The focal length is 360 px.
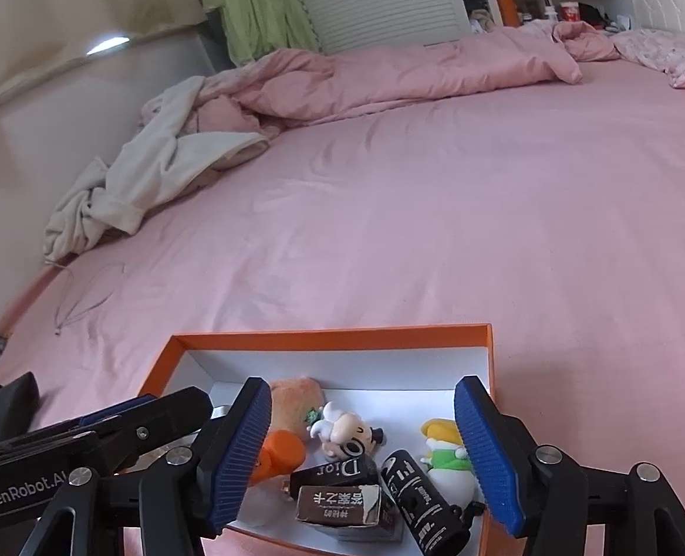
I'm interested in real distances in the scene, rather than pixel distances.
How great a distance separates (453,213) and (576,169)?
17.8 cm

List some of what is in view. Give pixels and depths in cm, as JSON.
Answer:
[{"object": "plush toy", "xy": [295, 402], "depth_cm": 22.6}, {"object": "black cylinder", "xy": [424, 508], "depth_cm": 13.3}, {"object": "brown packet", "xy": [339, 505], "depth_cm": 14.0}, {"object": "orange box", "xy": [333, 338], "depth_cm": 21.7}, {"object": "orange case", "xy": [280, 455], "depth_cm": 18.7}, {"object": "black Dior box", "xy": [336, 473], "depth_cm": 17.6}]

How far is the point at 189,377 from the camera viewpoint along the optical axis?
0.918ft

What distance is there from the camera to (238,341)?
249 millimetres

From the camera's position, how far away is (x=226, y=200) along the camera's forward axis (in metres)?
0.700

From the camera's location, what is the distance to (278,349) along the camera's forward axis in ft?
0.793

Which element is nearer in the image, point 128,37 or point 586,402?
point 586,402

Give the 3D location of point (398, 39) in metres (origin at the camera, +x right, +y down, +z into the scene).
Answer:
(0.207, -0.952, 1.204)

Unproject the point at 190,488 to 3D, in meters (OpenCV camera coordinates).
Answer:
(-0.034, 0.046, 0.065)

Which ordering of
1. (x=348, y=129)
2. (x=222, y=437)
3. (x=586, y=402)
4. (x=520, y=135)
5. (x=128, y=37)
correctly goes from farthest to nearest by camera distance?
(x=128, y=37), (x=348, y=129), (x=520, y=135), (x=586, y=402), (x=222, y=437)

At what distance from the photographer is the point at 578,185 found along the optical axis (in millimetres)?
339

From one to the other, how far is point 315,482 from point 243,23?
4.908 feet

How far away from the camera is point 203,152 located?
81.1 centimetres

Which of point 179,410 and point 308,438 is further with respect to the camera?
point 308,438

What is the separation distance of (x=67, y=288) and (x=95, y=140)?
21.76 inches

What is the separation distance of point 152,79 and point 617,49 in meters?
1.653

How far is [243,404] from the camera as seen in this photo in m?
0.096

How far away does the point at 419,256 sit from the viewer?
1.136ft
